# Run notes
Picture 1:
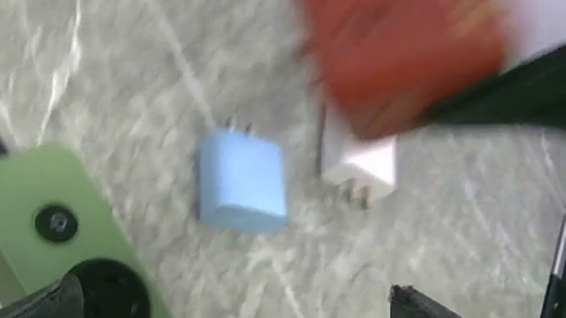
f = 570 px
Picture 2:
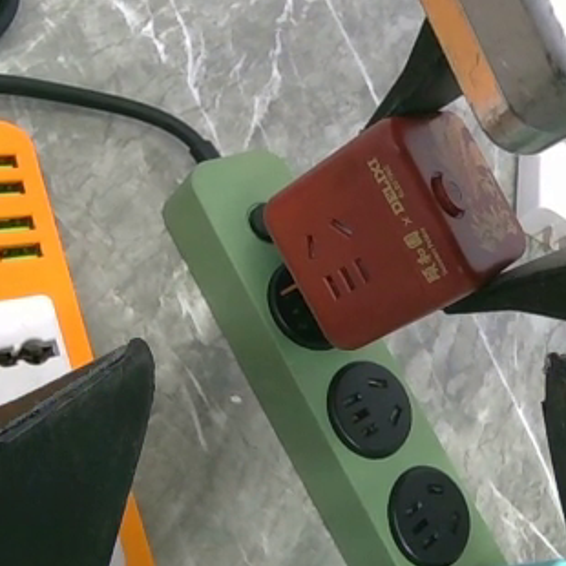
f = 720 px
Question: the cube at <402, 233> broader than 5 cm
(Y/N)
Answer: Y

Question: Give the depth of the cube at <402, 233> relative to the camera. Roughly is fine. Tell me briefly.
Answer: The cube at <402, 233> sits about 21 cm away.

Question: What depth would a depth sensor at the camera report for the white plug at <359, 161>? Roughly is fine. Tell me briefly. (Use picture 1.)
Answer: The white plug at <359, 161> sits about 33 cm away.

